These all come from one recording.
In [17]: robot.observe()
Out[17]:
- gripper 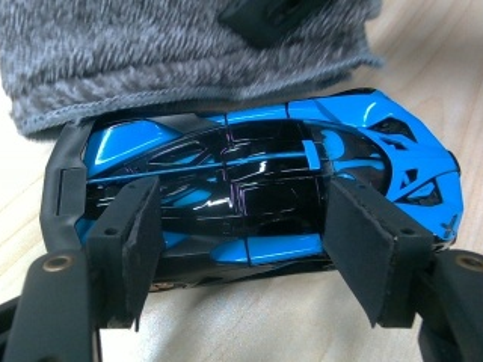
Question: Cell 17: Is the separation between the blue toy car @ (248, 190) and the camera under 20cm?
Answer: Yes

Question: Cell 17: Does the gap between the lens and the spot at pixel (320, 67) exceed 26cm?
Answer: No

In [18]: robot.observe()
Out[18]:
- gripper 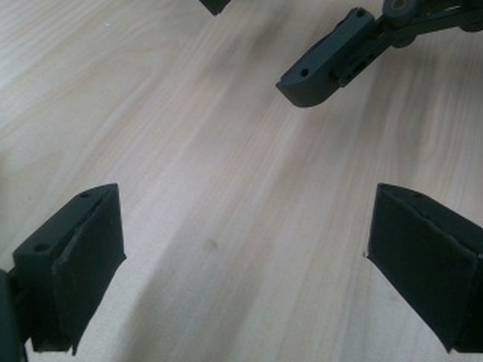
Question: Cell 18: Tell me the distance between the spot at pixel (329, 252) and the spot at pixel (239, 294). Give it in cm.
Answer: Just about 4.8cm.

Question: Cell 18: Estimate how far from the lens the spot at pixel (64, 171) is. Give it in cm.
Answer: About 15.0cm from the camera.

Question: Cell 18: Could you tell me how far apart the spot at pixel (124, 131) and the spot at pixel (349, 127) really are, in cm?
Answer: Just about 12.9cm.

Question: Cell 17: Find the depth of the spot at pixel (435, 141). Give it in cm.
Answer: Somewhere near 11.8cm.

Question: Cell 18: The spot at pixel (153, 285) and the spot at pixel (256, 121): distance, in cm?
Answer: Just about 10.5cm.

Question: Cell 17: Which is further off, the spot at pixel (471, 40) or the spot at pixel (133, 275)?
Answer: The spot at pixel (471, 40).

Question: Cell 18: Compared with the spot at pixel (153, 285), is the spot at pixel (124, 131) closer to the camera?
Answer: No

